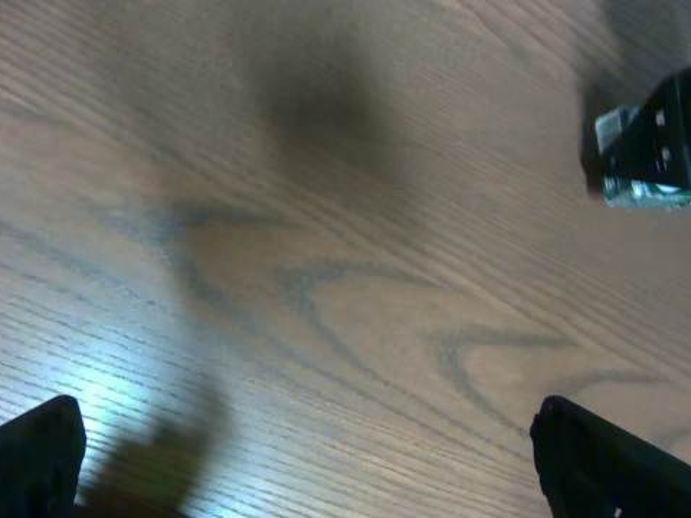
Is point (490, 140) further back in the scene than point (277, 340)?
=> Yes.
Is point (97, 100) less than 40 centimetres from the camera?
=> Yes.
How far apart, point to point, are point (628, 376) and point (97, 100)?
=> roughly 40.6 centimetres
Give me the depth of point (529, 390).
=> About 33.3 centimetres from the camera.
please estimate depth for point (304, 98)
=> Close to 29.4 centimetres.
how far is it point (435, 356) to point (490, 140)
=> The distance is about 15.4 centimetres.
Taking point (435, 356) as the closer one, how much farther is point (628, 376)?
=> 4.8 centimetres behind.
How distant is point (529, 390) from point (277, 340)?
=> Looks like 18.0 centimetres.
